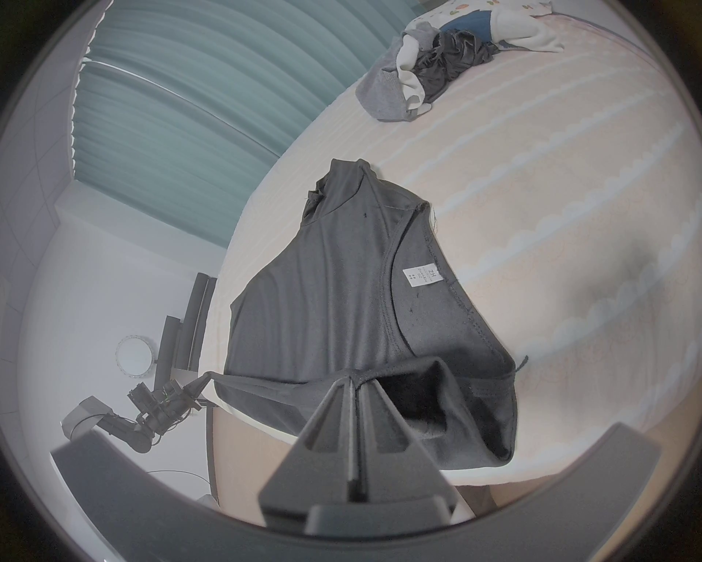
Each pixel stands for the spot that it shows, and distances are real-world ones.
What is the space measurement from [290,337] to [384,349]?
168 mm

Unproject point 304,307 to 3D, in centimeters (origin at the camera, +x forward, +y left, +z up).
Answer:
(28.2, 7.0, -4.0)

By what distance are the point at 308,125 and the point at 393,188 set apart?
1.549 metres

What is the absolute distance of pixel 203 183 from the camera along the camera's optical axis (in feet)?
4.934

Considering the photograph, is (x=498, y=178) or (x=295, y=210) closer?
(x=498, y=178)

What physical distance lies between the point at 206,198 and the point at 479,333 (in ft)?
8.076

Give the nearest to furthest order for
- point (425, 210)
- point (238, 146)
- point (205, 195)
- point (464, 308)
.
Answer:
point (464, 308) → point (425, 210) → point (238, 146) → point (205, 195)

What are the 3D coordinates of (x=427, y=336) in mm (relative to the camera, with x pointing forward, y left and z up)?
(150, -65, -47)

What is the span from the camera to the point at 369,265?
22.0 centimetres

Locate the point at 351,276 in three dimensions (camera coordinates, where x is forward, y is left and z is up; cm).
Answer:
(23.4, -0.1, 0.6)

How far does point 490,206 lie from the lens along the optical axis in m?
0.144

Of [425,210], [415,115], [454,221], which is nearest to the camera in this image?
[454,221]

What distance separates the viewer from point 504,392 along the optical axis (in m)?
0.090

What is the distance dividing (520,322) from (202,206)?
2.590 meters

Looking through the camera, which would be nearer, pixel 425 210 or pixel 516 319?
pixel 516 319

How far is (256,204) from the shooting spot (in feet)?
3.274

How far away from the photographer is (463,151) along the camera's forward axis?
18.0cm

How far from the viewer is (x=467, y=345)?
0.126 m

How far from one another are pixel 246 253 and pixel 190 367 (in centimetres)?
194.3

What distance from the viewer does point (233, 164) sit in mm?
1410

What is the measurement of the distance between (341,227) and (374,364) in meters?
0.199

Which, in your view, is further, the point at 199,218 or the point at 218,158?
the point at 199,218

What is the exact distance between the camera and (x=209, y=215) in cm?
186.5
